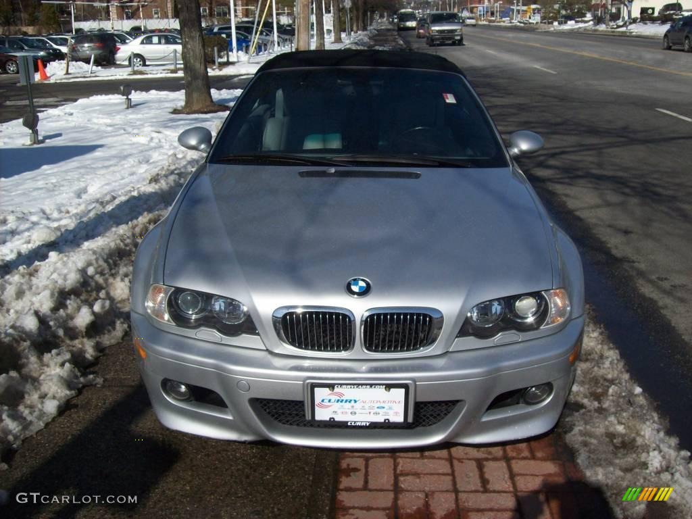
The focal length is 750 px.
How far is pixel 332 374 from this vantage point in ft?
9.21

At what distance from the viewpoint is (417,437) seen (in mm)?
2943

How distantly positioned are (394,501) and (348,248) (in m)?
1.04

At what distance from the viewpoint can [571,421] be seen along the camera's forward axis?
3.49 metres

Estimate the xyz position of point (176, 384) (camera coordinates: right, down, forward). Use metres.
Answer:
(-0.69, 0.51, 3.05)

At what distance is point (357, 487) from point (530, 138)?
2.56 meters

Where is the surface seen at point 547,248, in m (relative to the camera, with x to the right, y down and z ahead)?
(0.87, -0.05, 3.24)

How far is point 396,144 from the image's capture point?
421 centimetres

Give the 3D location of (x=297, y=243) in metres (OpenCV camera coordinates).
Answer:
(-0.20, -0.07, 3.13)

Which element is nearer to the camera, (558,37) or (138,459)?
(138,459)

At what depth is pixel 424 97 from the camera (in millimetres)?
4539

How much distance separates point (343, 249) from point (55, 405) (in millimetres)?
1682

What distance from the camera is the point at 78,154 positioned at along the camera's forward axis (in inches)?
396

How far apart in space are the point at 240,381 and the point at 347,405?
0.42 meters

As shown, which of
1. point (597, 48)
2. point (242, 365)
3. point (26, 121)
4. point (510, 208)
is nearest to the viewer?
point (242, 365)

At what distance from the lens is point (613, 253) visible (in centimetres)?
601

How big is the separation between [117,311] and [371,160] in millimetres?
1956

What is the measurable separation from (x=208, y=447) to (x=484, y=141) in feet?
7.52

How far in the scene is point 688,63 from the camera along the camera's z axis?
80.5 feet

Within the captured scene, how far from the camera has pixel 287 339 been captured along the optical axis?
9.48 ft

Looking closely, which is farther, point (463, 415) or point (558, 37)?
point (558, 37)

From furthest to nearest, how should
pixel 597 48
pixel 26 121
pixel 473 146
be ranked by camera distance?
1. pixel 597 48
2. pixel 26 121
3. pixel 473 146

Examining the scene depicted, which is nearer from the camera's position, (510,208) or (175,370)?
(175,370)
